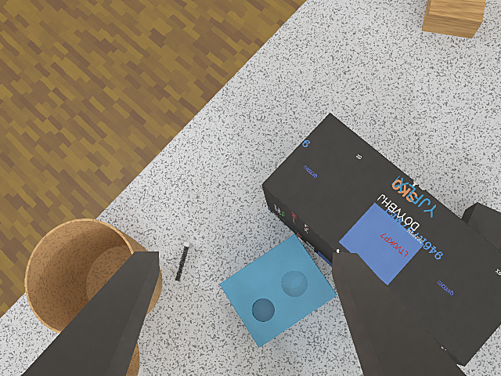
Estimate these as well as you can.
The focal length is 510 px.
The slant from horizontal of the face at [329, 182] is 0 deg.
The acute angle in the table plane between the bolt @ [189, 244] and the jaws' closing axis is 76 deg.
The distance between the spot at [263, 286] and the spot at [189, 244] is 3.2 inches.
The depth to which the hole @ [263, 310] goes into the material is 0.3 inches.
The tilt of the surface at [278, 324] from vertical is 90 deg.
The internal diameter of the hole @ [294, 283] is 0.7 inches.
